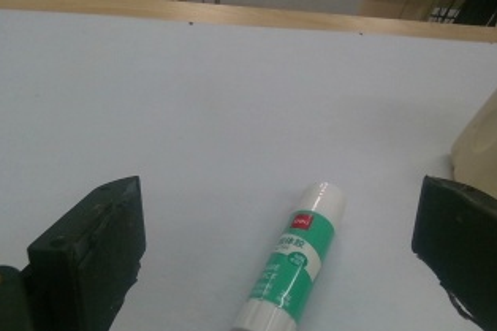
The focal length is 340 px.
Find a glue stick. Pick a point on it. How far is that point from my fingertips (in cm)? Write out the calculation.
Where the fingertips would meet: at (274, 209), depth: about 11.2 cm
Glue stick: at (263, 330), depth: about 13.4 cm
Forward = object depth - fingertip depth = 13.4 - 11.2 = 2.2 cm
Right of the fingertips: about -0.2 cm
Down from the fingertips: about 4.9 cm
Total distance = sqrt(forward^2 + right^2 + down^2) = sqrt(2.2^2 + (-0.2)^2 + 4.9^2) = 5.4 cm
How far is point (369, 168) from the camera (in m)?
0.246
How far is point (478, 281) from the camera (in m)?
0.078
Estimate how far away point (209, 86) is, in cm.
28.2
